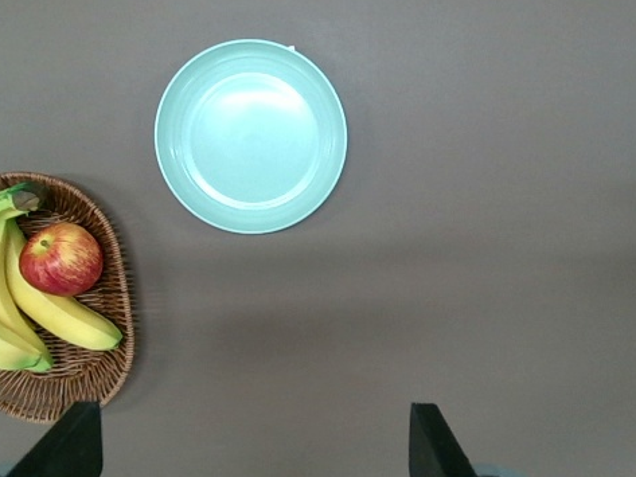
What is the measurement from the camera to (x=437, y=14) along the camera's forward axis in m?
0.532

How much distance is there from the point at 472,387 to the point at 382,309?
0.459 feet

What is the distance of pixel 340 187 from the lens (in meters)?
0.564

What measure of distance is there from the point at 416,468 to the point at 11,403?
58.3 centimetres

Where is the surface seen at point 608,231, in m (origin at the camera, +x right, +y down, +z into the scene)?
(0.315, -0.008, 0.581)

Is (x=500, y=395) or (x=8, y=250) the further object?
(x=500, y=395)

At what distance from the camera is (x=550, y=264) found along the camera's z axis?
58.6cm

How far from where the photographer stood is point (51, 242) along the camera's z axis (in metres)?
0.508

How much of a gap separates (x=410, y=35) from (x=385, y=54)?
0.032 m

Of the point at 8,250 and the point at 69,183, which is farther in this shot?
the point at 69,183

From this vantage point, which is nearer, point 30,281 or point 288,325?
point 30,281

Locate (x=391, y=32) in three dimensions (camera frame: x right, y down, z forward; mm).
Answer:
(76, -213, 535)

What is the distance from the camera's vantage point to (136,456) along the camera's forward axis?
61.7cm

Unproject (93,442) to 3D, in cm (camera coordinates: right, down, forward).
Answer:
(-6.3, 5.7, 14.3)

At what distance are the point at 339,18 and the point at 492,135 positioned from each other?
7.99 inches

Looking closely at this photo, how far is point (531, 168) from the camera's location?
0.566m

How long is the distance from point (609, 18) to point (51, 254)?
2.019 ft

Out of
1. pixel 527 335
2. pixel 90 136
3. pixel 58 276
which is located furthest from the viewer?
pixel 527 335

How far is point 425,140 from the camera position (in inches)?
21.93

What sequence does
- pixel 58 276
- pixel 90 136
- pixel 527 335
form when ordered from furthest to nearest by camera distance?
1. pixel 527 335
2. pixel 90 136
3. pixel 58 276

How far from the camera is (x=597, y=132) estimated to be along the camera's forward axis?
0.560 meters

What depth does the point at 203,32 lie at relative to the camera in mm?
528

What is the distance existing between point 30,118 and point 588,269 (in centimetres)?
63.1
